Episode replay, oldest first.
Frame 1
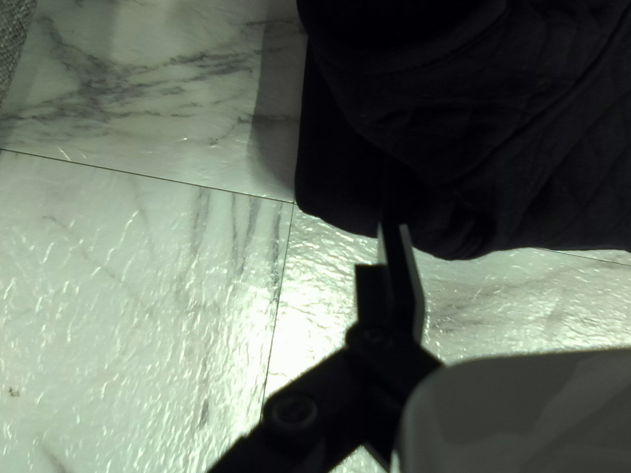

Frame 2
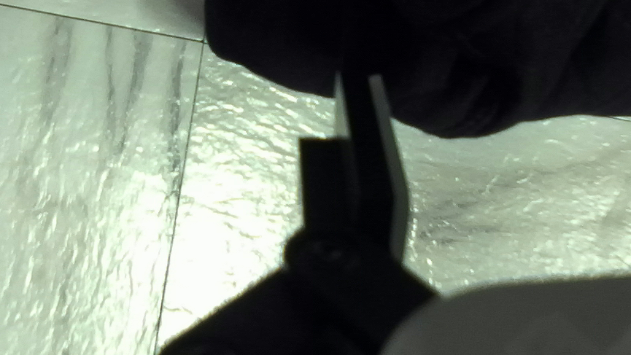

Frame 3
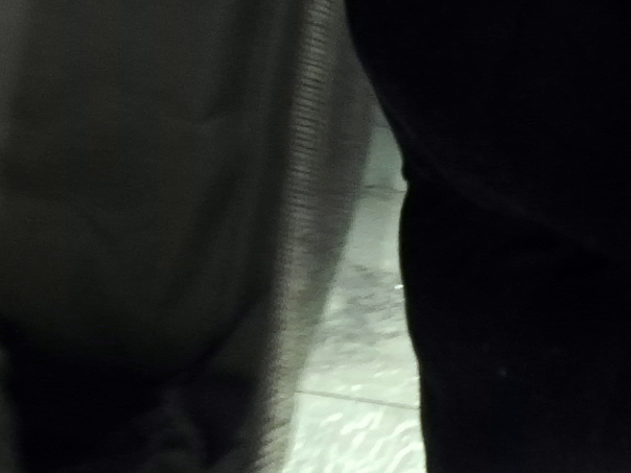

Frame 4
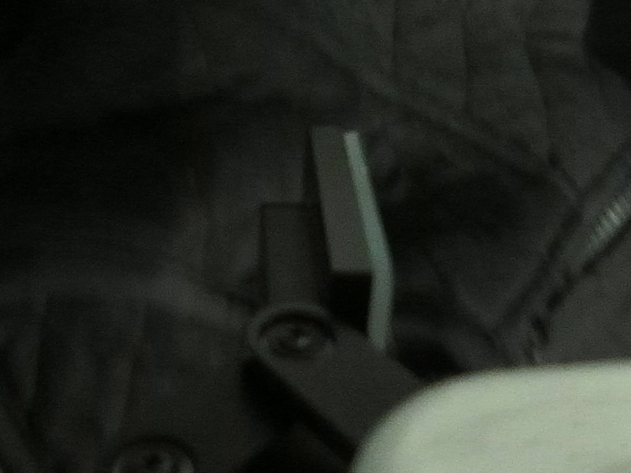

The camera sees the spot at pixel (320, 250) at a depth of 11.7 cm.
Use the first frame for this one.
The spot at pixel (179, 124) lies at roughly 23.2 cm from the camera.
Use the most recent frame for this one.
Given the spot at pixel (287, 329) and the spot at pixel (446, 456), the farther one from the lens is the spot at pixel (287, 329).
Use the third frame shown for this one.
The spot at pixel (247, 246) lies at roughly 36.9 cm from the camera.
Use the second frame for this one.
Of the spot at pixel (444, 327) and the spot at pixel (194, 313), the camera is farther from the spot at pixel (194, 313).
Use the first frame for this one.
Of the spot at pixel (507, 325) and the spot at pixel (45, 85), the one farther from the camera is the spot at pixel (507, 325).
